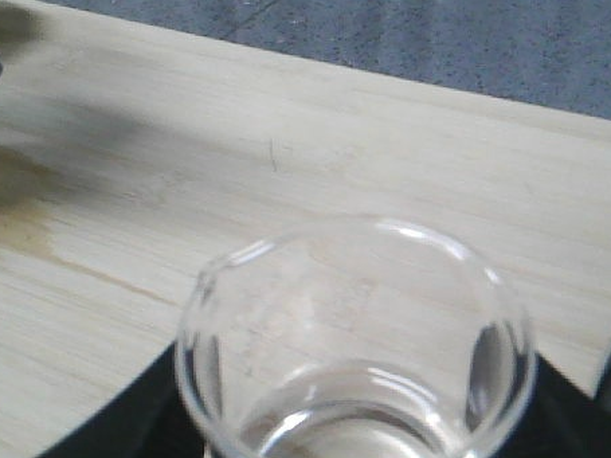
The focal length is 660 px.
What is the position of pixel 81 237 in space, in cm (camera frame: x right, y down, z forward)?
(-6.6, 0.2, 20.1)

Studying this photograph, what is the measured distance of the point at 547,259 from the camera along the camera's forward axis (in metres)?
0.185

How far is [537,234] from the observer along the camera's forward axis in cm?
19.4

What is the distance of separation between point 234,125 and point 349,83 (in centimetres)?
5.6

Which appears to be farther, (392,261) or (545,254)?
(545,254)

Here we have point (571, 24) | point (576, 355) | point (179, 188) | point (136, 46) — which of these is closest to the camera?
point (576, 355)

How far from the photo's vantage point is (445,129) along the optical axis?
24.3 centimetres

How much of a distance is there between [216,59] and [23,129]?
3.37 inches

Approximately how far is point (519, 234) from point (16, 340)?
14.0 cm

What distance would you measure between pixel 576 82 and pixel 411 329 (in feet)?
0.767

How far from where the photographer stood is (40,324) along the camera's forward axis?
6.87 inches

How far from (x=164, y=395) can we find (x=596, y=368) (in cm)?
10.9

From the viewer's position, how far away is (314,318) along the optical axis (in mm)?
123

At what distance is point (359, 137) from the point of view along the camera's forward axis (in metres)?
0.241

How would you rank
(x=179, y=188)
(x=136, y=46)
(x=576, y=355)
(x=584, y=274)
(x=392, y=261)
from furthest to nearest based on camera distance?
(x=136, y=46) → (x=179, y=188) → (x=584, y=274) → (x=576, y=355) → (x=392, y=261)

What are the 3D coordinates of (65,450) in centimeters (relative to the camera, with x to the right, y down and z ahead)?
(-2.8, 2.6, 8.1)

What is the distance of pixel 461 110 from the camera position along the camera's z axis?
0.253 metres

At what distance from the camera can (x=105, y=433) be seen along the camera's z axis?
8.4 centimetres

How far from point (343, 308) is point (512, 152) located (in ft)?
0.437

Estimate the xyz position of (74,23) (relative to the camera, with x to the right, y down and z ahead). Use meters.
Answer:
(-0.111, -0.100, 0.325)

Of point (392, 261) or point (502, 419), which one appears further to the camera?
point (392, 261)

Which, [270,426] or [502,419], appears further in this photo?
[270,426]

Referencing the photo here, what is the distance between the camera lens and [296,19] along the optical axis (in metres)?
0.371
